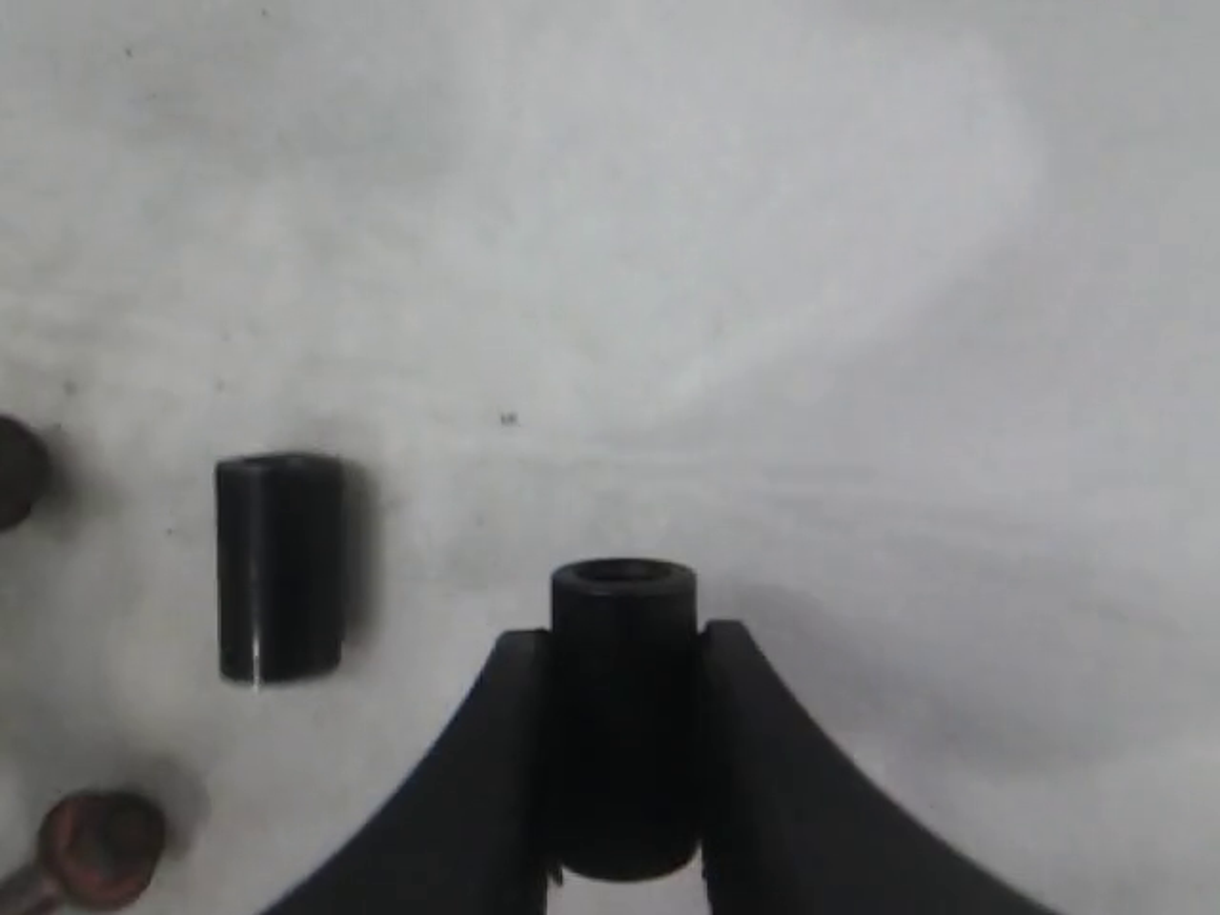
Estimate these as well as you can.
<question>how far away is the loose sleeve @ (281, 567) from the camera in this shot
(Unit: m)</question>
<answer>0.166 m</answer>
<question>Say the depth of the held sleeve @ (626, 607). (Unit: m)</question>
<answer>0.105 m</answer>
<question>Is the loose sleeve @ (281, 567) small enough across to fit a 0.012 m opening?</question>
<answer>no</answer>
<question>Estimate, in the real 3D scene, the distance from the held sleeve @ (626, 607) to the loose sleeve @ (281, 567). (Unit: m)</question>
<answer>0.086 m</answer>
